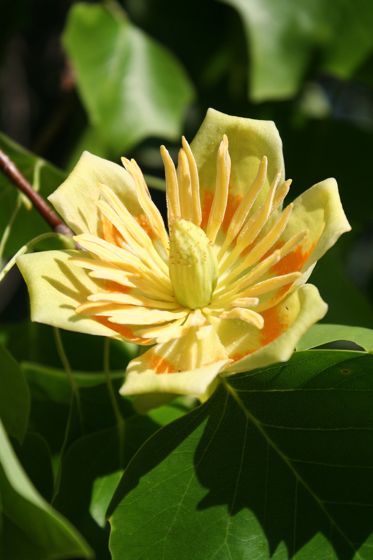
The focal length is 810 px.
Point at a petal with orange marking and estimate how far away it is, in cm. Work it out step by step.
Location: (241, 158)
Edge pixels: (205, 229), (250, 119)
Size in pixels = sqrt((250 - 205)^2 + (229 - 119)^2) = 119 px
Real size: about 3.0 cm
Depth = focal length * real size / size in pixels = 810 * 3.0 / 119 = 20.4 cm
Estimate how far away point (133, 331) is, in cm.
18.8
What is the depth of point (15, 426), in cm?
19.2
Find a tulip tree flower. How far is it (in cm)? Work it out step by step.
Location: (191, 264)
Edge pixels: (32, 304), (343, 214)
Size in pixels = sqrt((343 - 32)^2 + (304 - 214)^2) = 324 px
Real size: about 7.7 cm
Depth = focal length * real size / size in pixels = 810 * 7.7 / 324 = 19.2 cm
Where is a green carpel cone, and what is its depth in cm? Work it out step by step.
Location: (191, 265)
Edge pixels: (184, 220), (198, 306)
Size in pixels = sqrt((198 - 184)^2 + (306 - 220)^2) = 87 px
Real size: about 2.1 cm
Depth = focal length * real size / size in pixels = 810 * 2.1 / 87 = 19.6 cm
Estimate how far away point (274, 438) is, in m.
0.182
